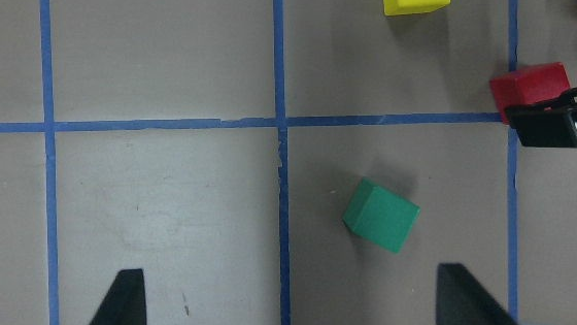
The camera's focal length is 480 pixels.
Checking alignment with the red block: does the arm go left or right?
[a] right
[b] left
[a]
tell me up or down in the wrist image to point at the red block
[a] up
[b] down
[a]
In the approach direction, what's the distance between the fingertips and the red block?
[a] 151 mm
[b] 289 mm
[b]
